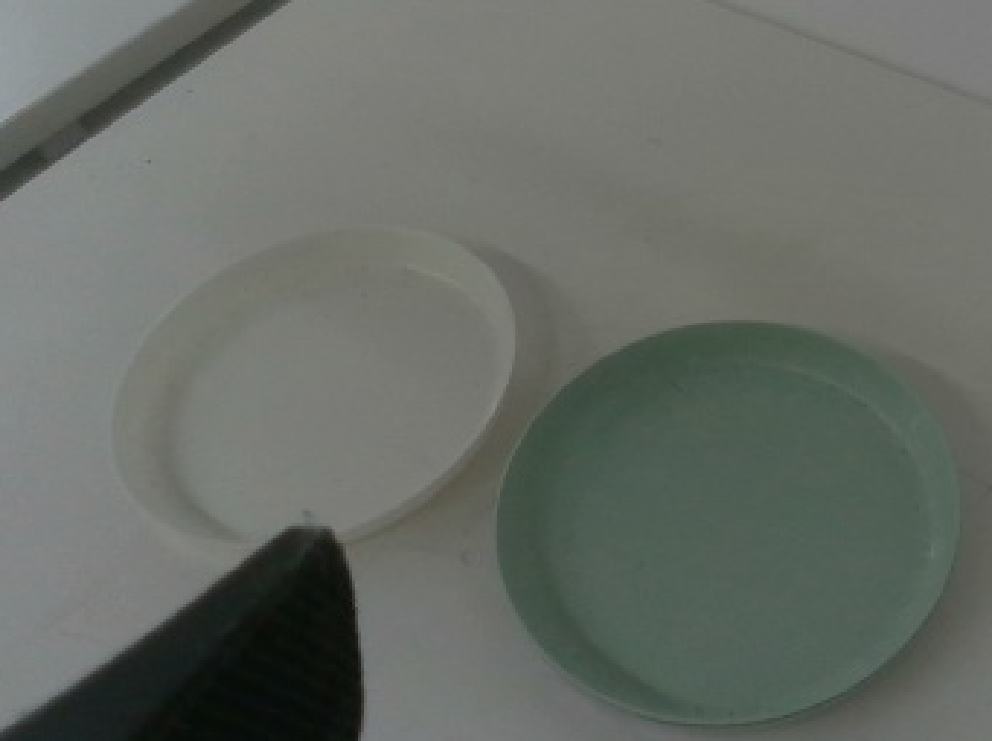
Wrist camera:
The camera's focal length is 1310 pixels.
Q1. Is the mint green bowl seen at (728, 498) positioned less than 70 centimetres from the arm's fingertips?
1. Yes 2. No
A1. 1

